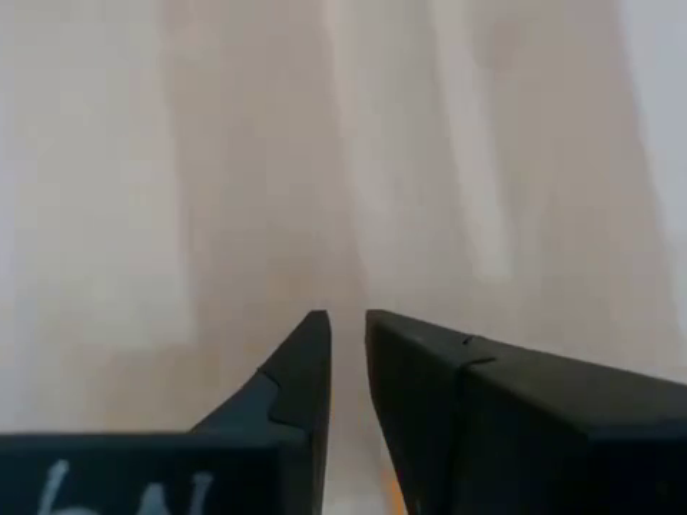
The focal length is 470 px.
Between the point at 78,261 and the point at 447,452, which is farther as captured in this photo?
the point at 78,261

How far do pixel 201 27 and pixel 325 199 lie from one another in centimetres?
6.4

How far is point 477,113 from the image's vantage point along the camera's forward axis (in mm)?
143

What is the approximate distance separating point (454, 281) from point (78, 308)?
4.27 inches

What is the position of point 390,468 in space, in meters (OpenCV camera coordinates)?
(0.013, 0.060, 0.133)

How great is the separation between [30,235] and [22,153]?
2.4 cm

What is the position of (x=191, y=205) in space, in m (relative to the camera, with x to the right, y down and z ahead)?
(-0.044, -0.015, 0.132)

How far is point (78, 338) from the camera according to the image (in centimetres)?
12.6

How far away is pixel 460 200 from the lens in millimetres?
141

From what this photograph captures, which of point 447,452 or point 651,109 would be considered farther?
point 651,109

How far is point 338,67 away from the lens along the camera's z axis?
5.51 inches

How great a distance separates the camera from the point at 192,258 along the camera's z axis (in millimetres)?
131

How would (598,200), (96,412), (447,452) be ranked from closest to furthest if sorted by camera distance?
(447,452) < (96,412) < (598,200)

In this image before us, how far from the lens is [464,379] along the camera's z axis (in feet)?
0.204

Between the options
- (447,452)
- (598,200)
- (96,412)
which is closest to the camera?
(447,452)

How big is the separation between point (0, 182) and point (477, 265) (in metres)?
0.141

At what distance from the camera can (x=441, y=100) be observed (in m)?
0.143

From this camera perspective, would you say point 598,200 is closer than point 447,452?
No

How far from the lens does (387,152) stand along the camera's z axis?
0.140 m

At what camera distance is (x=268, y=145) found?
136mm

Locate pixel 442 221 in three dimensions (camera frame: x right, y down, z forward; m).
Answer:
(0.029, -0.011, 0.140)

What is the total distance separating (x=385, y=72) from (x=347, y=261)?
59mm

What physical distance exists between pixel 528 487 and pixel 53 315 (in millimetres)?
127
